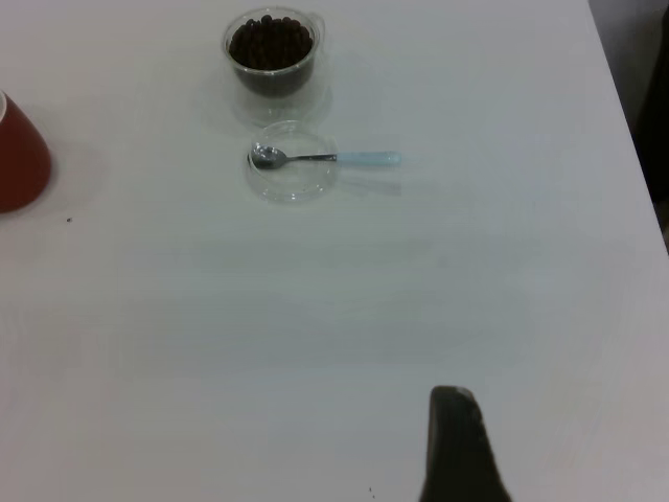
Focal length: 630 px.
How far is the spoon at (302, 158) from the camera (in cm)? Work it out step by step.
Actual size ≈ 13.6 cm
Edges: (251, 155), (397, 165)
Size in the image = √((397 - 251)² + (165 - 155)²) = 146 px
Distance = focal length × actual size / size in the image = 630 × 13.6 / 146 = 58.7 cm
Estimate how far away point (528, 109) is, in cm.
61.2
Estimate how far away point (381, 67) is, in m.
0.649
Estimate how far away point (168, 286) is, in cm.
53.2
